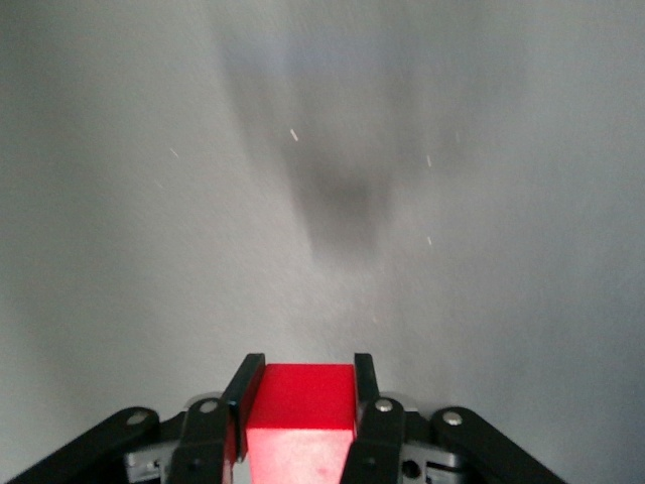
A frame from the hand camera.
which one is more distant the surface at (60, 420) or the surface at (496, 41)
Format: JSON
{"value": "surface at (60, 420)"}

